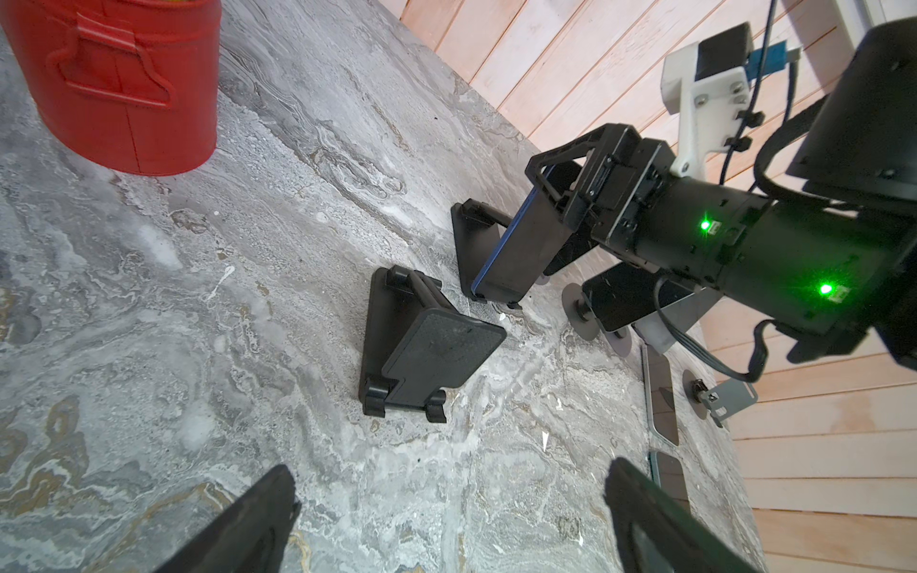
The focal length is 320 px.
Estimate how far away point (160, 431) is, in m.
0.18
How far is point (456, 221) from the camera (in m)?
0.38
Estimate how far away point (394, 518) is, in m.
0.23
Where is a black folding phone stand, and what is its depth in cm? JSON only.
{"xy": [469, 232], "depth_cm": 38.8}
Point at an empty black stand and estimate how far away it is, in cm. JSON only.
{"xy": [421, 342], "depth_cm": 21.0}
